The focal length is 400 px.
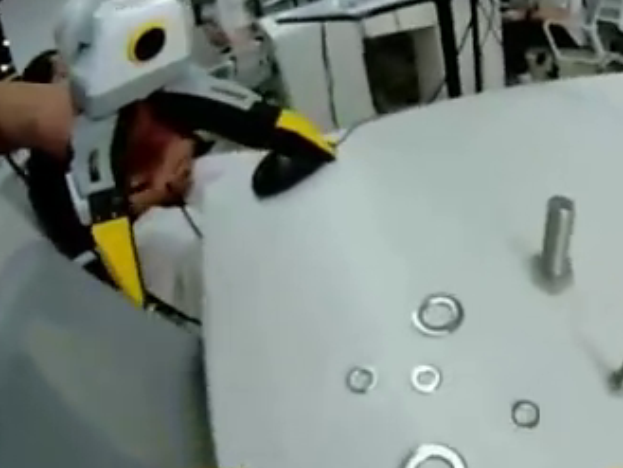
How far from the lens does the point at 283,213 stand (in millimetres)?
423

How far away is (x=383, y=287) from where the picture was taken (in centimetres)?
29.7

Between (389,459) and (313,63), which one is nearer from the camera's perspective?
(389,459)

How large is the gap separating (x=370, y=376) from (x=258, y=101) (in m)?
0.202

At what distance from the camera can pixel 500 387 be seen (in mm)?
201

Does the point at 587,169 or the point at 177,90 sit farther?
the point at 587,169

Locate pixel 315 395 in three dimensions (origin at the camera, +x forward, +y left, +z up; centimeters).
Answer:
(24.0, 0.0, -10.1)

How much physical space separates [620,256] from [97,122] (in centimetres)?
38.8

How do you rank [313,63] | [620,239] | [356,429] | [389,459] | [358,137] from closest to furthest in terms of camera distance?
1. [389,459]
2. [356,429]
3. [620,239]
4. [358,137]
5. [313,63]

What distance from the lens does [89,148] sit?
0.219 metres

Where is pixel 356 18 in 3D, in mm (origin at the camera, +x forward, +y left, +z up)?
(522, -48, 315)

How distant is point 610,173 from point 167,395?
17.90 inches

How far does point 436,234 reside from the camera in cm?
32.6

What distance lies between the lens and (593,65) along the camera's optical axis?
5.506ft

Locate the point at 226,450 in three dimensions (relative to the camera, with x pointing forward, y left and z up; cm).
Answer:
(22.7, 6.1, -13.3)

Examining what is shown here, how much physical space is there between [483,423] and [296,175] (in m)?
0.336

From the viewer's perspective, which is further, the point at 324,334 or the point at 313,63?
the point at 313,63

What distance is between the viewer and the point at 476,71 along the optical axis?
184.1 centimetres

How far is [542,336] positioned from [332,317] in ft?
0.487

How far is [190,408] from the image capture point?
0.267 m

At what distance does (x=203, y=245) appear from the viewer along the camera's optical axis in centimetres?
42.4

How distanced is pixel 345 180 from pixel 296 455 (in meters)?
0.300

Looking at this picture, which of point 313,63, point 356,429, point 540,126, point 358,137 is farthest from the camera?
point 313,63
